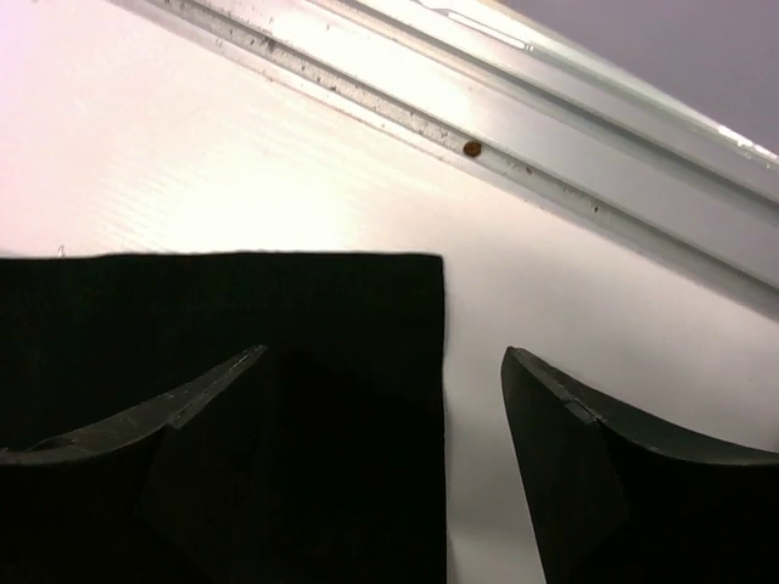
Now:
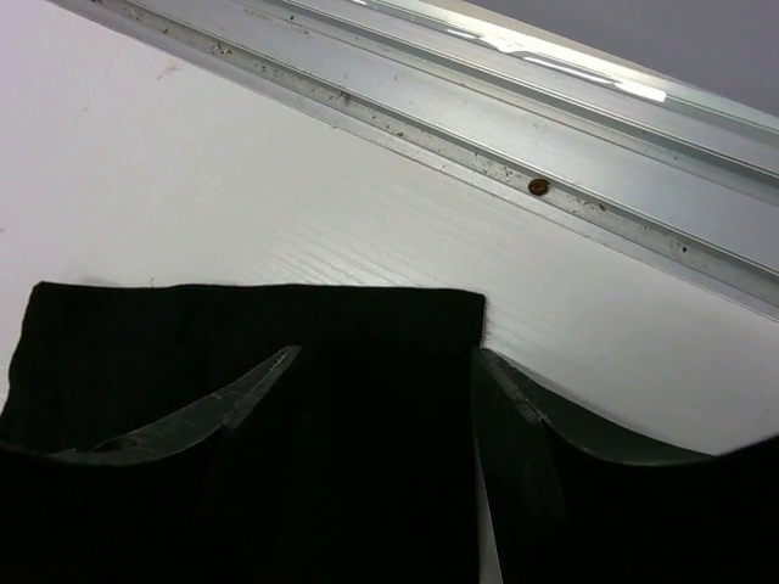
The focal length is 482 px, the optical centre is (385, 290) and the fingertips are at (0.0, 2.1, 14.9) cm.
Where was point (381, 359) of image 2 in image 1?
[344, 323]
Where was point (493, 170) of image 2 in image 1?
[429, 131]
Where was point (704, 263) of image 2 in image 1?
[610, 222]
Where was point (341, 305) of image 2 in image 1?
[299, 272]
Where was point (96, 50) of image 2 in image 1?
out of view
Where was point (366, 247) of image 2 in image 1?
[314, 209]
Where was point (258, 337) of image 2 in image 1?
[209, 308]
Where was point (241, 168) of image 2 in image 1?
[161, 119]
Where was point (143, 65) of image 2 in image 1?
out of view
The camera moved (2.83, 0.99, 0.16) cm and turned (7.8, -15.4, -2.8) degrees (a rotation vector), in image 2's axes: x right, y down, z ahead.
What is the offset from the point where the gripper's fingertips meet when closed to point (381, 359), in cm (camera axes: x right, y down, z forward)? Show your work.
Match in image 1: (344, 323)
Lens distortion: small
With the camera's turn undone = (344, 323) rotated by (-7.8, 15.4, 2.8) degrees = (472, 392)
Parallax in x = 472 - 381 = 91 px
Pixels from centre = 472 - 385 = 87 px
Depth = (focal length * move right - pixels from centre * move ahead) / parallax = (482 * 2.83 - 87 * 0.16) / 91 = (1364.06 - 13.92) / 91 = 1350.14 / 91 = 14.8 cm
Right of the camera = (x - centre x) * depth / focal length = (381 - 385) * 14.8 / 482 = -0.1 cm
Down from the camera = (y - centre y) * depth / focal length = (359 - 290) * 14.8 / 482 = 2.1 cm
Offset = (right, down, depth) - fingertips = (-0.1, 2.1, 14.8) - (0.0, 2.1, 14.9) = (-0.1, 0.0, -0.1) cm
Would closing now pinch that exact spot? yes
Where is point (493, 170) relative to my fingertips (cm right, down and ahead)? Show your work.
Match in image 1: (429, 131)
Lens distortion: small
With the camera's turn undone = (429, 131) rotated by (-7.8, 15.4, 2.8) degrees = (569, 199)
Parallax in x = 569 - 493 = 76 px
Pixels from centre = 569 - 385 = 184 px
Depth = (focal length * move right - pixels from centre * move ahead) / parallax = (482 * 2.83 - 184 * 0.16) / 76 = (1364.06 - 29.44) / 76 = 1334.62 / 76 = 17.6 cm
Right of the camera = (x - centre x) * depth / focal length = (493 - 385) * 17.6 / 482 = 3.9 cm
Down from the camera = (y - centre y) * depth / focal length = (170 - 290) * 17.6 / 482 = -4.4 cm
Offset = (right, down, depth) - fingertips = (3.9, -4.4, 17.6) - (0.0, 2.1, 14.9) = (3.9, -6.5, 2.7) cm
Would closing now pinch that exact spot? no
